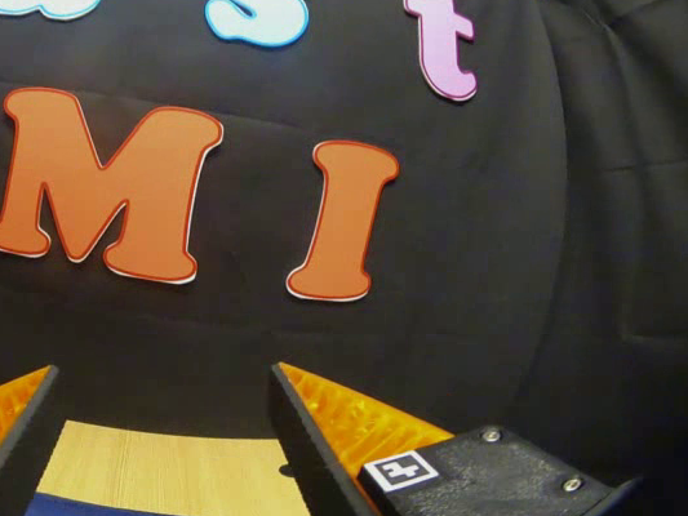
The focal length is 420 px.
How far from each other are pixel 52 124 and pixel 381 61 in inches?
27.28

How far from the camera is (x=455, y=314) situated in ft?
3.192

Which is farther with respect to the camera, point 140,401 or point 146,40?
point 140,401

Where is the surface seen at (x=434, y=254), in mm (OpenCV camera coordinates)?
(207, -2, 929)

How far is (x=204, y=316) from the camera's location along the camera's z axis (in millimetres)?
747

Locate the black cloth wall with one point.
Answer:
(571, 231)

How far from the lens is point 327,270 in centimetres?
82.5

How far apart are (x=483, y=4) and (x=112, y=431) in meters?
1.536

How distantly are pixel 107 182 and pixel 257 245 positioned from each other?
302 mm

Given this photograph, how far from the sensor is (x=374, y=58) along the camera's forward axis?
0.813 metres

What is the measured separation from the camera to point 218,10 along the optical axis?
2.187 feet

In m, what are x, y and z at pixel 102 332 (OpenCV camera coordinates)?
(-0.433, 0.175, 0.678)

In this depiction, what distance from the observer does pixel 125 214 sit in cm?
63.9

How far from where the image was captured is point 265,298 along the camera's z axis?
31.00 inches

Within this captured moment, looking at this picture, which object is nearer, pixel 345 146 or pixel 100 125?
pixel 100 125

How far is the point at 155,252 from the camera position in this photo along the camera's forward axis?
67.5 centimetres

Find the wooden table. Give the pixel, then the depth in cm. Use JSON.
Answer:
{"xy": [171, 472], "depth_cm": 62.5}

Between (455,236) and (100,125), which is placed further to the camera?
(455,236)

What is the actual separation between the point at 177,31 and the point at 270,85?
0.719 ft
